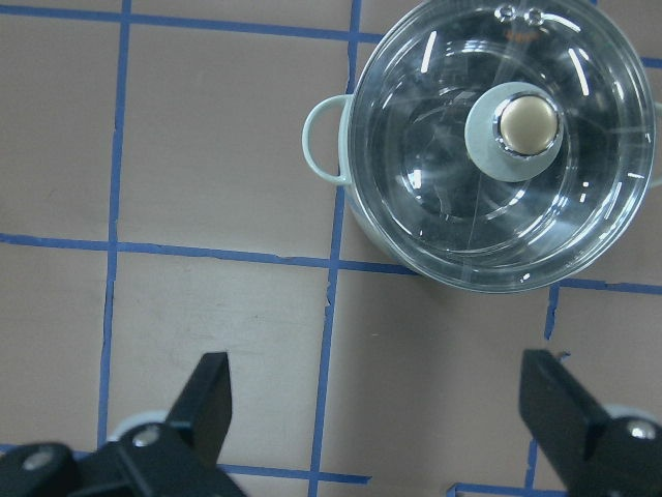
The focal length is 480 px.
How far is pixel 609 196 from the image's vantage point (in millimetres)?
396

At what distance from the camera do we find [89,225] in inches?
20.42

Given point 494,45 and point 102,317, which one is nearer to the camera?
point 494,45

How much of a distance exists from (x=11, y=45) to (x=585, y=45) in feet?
1.83

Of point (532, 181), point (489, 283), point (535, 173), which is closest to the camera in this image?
point (535, 173)

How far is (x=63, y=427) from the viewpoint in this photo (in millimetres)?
534

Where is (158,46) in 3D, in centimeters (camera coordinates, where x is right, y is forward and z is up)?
(-18.9, 50.6, 21.0)

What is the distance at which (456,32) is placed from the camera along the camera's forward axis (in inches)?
15.40

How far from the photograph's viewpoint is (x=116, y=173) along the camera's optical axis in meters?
0.52

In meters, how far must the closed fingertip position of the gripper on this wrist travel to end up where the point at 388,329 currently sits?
0.37

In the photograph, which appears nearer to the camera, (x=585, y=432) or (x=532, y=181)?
(x=585, y=432)

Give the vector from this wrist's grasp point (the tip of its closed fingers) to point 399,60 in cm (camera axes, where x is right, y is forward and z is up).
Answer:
(3.6, 22.6, 18.7)

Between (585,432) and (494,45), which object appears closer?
(585,432)

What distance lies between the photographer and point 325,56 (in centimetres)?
50.6

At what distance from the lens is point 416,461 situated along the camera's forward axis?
1.755 ft

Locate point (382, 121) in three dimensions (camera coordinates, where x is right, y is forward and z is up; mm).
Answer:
(35, 403, 104)

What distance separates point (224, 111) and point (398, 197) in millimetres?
211

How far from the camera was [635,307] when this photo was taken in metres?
0.52

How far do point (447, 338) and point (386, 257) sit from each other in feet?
0.36

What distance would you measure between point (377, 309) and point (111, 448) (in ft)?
1.43

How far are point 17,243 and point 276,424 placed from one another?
0.34 metres

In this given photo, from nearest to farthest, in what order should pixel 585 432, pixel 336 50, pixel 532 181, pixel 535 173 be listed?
pixel 585 432 < pixel 535 173 < pixel 532 181 < pixel 336 50

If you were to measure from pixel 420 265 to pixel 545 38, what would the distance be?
21.4 cm

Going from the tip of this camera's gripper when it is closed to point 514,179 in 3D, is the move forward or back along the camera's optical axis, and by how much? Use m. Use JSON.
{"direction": "forward", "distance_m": 0.187}

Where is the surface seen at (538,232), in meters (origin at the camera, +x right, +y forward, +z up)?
(0.177, 0.432, 0.013)

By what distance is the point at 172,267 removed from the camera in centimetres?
52.2

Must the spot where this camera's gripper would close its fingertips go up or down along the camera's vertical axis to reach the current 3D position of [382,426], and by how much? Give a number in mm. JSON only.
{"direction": "down", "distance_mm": 159}
